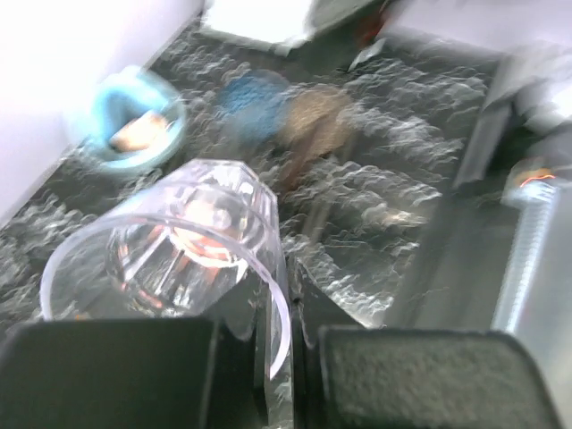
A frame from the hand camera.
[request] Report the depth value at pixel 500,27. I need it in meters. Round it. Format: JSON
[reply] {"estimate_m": 0.74}
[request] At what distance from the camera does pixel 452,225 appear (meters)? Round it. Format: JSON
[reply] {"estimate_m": 0.58}
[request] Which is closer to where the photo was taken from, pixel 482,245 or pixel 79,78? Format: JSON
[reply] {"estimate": "pixel 482,245"}
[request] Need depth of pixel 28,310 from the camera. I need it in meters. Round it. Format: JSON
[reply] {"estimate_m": 0.58}
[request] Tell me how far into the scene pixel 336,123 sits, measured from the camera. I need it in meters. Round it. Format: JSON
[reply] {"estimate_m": 0.65}
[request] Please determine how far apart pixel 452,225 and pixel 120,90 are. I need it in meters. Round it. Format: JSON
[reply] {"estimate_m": 0.68}
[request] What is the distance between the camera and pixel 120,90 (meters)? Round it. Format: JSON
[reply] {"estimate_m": 0.70}
